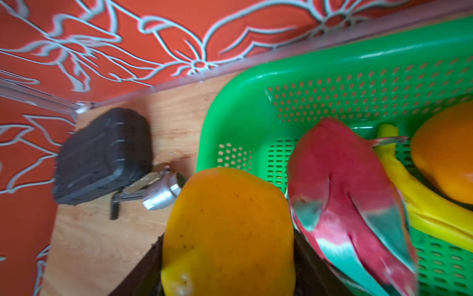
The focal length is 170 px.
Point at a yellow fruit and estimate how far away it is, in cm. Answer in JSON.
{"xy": [228, 231], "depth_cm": 7.0}
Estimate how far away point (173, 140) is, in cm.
34.1
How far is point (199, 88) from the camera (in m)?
0.335
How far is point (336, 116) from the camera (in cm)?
18.4
